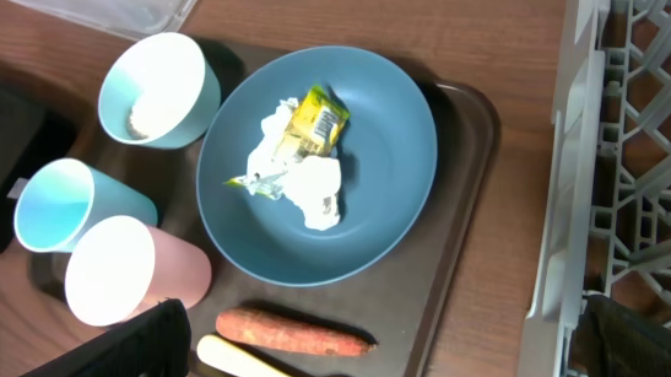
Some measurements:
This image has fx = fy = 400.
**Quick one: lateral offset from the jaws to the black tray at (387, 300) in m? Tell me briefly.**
Something like 0.007 metres right.

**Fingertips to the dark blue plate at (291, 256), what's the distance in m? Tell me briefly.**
Roughly 0.248 metres.

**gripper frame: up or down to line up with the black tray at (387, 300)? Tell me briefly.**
Go down.

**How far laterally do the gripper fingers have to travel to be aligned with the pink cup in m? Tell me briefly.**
That's 0.175 metres left.

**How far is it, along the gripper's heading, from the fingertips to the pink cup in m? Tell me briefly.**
It's 0.163 metres.

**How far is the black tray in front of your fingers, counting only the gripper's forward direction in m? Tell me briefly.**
Approx. 0.178 metres.

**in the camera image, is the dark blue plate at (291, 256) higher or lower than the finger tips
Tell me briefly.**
In the camera image, the dark blue plate at (291, 256) appears higher than the finger tips.

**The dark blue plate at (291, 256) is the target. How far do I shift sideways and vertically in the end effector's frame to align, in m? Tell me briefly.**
It's 0.072 metres left and 0.119 metres down.

